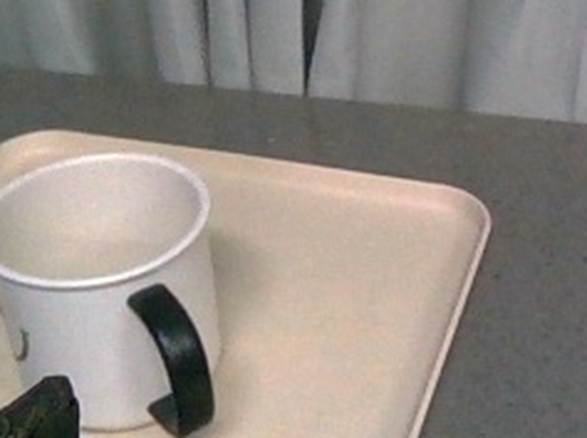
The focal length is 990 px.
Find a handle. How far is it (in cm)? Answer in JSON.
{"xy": [174, 360], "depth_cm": 36.8}
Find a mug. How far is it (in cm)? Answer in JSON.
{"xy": [85, 288], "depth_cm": 37.5}
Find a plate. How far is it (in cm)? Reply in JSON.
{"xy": [357, 327], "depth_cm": 47.7}
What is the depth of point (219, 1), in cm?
66.2
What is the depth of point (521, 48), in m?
0.617
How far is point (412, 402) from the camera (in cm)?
43.4
